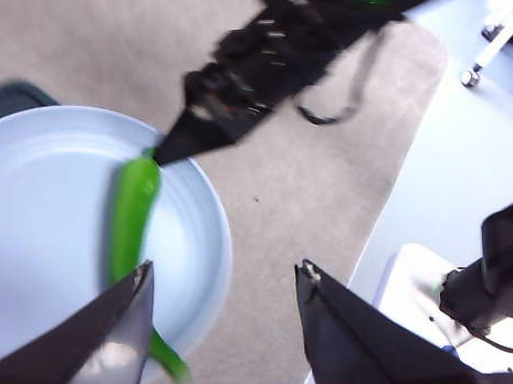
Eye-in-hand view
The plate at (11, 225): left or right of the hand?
left
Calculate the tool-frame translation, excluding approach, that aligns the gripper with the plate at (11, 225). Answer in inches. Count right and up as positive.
(-5.6, -3.0)
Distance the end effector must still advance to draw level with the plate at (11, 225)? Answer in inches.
7.4
